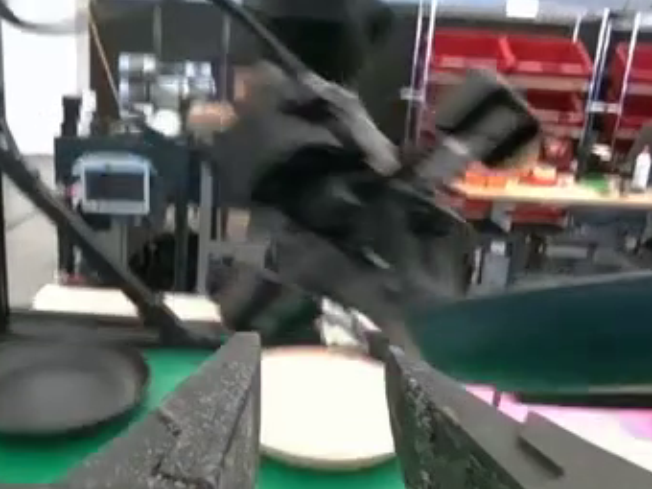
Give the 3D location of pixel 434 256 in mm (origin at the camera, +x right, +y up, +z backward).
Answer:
(48, -5, -289)

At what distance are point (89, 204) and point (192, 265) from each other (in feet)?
1.844

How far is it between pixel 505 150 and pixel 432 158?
0.130 feet

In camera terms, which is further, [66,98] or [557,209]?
[557,209]

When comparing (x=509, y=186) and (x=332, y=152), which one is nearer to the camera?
(x=332, y=152)

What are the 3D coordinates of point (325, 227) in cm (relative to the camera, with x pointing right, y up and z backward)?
(-0.1, 0.8, -30.1)

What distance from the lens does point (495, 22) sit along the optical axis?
3867mm

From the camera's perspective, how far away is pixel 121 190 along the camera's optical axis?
7.872ft

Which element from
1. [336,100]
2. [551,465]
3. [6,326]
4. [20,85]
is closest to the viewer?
[551,465]

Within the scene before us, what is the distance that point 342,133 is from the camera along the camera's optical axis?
284 mm

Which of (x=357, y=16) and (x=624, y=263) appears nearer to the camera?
(x=357, y=16)

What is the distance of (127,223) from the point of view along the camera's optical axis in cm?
252.5

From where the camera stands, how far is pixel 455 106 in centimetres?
28.1

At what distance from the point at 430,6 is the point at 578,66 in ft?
3.049

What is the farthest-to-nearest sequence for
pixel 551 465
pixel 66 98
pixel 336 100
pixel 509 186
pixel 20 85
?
pixel 20 85, pixel 509 186, pixel 66 98, pixel 336 100, pixel 551 465

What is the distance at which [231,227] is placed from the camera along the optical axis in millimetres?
2961

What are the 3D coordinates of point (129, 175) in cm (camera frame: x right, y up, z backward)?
(-77.7, 27.3, -238.7)

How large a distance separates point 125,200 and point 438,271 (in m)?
2.303

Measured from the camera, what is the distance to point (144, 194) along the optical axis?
7.965 ft

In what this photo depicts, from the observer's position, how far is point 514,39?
3.829 meters

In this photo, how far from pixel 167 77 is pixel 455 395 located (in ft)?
8.320

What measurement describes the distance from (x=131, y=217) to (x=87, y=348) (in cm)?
196.8

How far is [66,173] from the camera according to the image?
8.035ft
